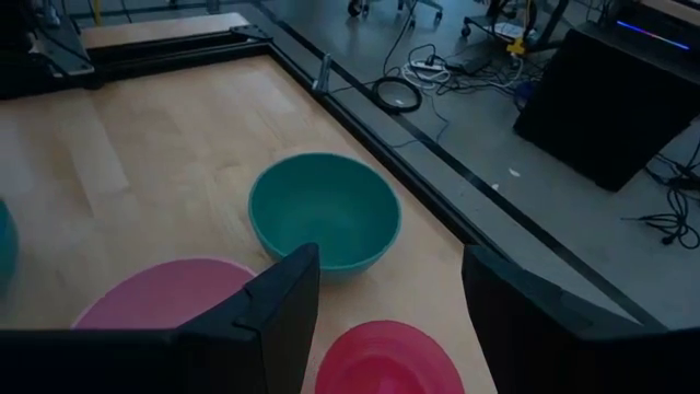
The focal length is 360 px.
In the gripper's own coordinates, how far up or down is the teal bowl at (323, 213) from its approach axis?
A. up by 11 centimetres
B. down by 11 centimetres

B

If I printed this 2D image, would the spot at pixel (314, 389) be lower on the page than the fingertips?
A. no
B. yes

B

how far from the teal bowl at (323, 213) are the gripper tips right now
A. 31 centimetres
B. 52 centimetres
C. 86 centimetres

A

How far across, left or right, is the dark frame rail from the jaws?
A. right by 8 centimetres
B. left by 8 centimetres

A

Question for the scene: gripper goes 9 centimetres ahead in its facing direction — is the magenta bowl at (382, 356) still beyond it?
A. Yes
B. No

A

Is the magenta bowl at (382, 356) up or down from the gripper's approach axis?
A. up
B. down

B

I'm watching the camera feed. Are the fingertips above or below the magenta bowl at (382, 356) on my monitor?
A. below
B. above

B

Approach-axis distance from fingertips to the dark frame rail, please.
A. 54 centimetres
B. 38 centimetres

B

